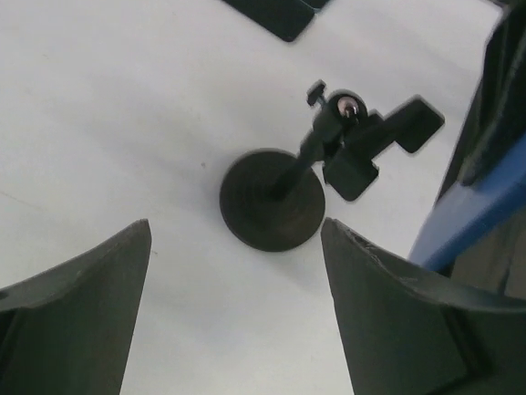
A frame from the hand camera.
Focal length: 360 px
How far should the end effector advance along its axis to be level with the black stand located at column 271, row 192? Use metres. Just the number.
Answer: 0.143
From the jaws, how far left or right is the black stand located at column 271, row 192? Use metres. Just the number. Positive means right.
Answer: 0.033
